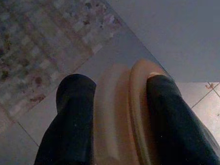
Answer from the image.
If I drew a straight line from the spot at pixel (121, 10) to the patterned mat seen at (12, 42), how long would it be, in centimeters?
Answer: about 37.6 cm
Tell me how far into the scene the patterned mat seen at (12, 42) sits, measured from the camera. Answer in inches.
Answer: about 25.5 in
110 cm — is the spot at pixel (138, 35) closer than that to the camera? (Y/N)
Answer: Y
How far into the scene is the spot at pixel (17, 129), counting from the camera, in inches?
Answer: about 26.4 in
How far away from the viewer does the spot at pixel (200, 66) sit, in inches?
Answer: about 18.2 in
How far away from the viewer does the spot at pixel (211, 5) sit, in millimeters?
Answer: about 299 mm
